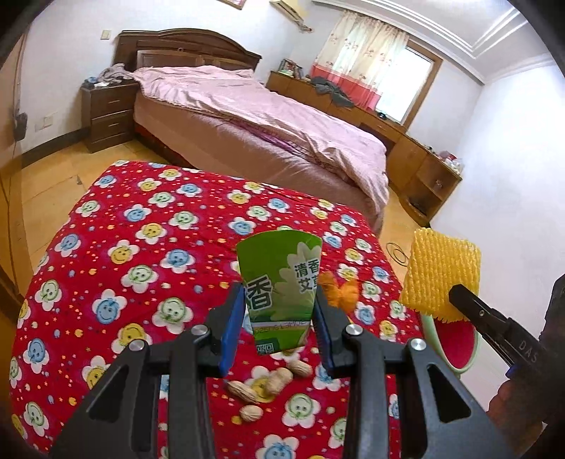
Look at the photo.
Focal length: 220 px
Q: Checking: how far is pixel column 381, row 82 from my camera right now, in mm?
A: 2473mm
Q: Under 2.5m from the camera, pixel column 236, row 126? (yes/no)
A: Yes
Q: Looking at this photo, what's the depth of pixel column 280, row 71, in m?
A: 2.929m
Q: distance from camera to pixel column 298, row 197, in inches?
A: 17.5in
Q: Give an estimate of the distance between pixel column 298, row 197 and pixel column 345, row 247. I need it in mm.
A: 144mm
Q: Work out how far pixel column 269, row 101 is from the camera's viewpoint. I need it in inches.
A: 62.8in
